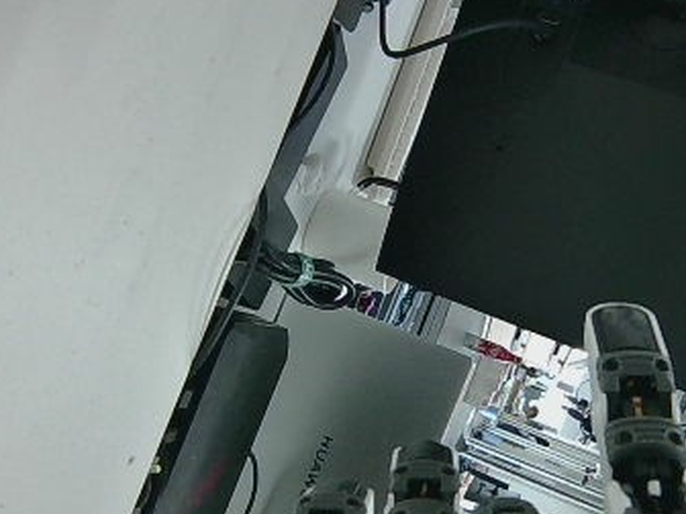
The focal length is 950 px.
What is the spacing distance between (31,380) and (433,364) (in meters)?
0.49

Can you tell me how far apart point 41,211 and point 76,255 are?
3.8 centimetres

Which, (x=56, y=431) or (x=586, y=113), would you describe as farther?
(x=586, y=113)

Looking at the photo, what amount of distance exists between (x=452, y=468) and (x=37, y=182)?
199 mm

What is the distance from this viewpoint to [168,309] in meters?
0.49

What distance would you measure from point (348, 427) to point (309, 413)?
4.1 cm

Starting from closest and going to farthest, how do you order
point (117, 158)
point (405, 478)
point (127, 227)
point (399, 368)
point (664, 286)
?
point (405, 478) < point (117, 158) < point (127, 227) < point (664, 286) < point (399, 368)

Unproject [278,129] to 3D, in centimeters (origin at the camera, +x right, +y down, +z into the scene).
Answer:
(-3.6, -7.1, 54.5)

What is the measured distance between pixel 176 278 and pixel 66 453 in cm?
10.0

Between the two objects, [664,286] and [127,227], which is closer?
[127,227]

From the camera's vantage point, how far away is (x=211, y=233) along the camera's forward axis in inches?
19.95

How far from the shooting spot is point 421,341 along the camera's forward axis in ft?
2.77

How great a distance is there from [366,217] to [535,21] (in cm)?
26.8

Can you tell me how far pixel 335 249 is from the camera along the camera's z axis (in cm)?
92.3

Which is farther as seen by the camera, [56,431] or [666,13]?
[666,13]

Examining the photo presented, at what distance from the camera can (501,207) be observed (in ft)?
2.43

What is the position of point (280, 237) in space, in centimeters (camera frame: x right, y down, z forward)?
(-4.8, -1.5, 75.8)

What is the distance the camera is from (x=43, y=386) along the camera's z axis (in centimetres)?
40.2

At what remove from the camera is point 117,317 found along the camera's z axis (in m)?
0.44

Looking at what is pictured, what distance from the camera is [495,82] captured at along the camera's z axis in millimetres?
745

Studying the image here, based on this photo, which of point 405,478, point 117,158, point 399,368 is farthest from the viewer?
point 399,368

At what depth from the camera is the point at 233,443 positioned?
773 millimetres

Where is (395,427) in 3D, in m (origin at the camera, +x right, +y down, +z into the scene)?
(0.047, 0.154, 0.849)
